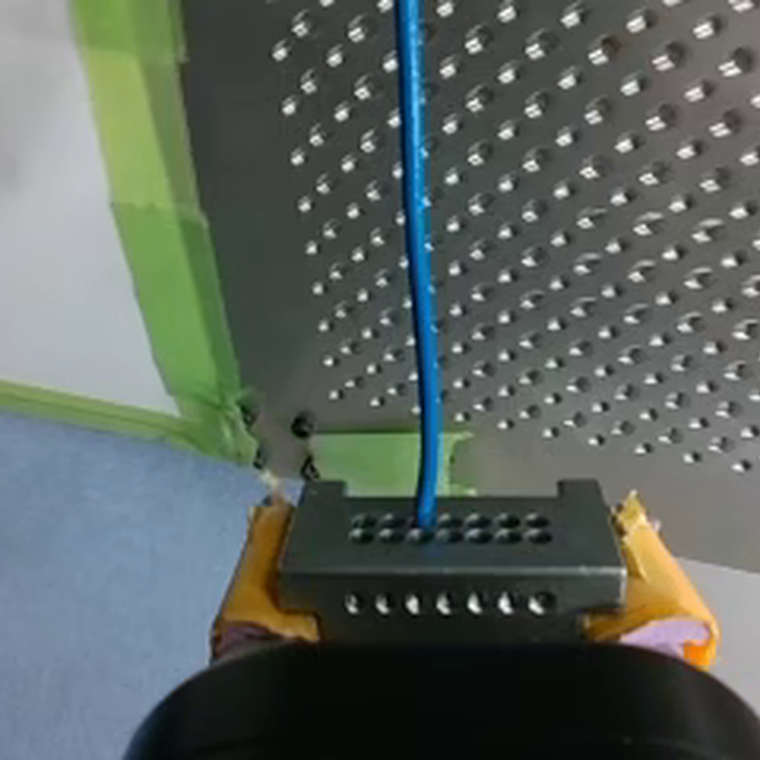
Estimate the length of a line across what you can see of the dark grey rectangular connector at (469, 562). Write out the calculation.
Real size ≈ 4.1 cm
Edges: (280, 562), (622, 562)
Size in pixels = 622 - 280 = 342 px
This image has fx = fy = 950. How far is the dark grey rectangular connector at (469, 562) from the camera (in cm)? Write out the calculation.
Depth = focal length * real size / size in pixels = 950 * 4.1 / 342 = 11.4 cm
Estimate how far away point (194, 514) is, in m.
0.568
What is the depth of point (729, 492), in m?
0.412
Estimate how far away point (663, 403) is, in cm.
38.8
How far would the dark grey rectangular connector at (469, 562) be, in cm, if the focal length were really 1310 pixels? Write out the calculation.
Depth = focal length * real size / size in pixels = 1310 * 4.1 / 342 = 15.7 cm
